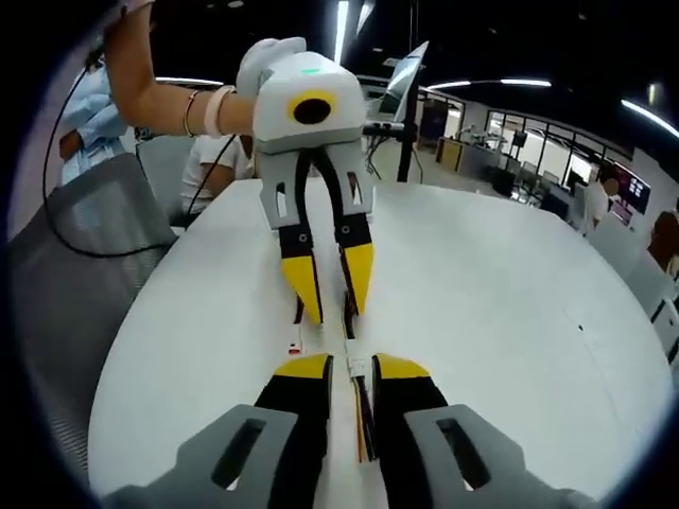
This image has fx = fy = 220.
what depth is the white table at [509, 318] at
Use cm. about 20.3cm
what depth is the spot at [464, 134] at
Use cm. about 417.4cm
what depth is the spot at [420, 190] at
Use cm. about 53.1cm
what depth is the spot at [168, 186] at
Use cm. about 58.5cm
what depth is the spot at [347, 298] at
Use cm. about 21.5cm
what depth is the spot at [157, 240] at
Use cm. about 24.6cm
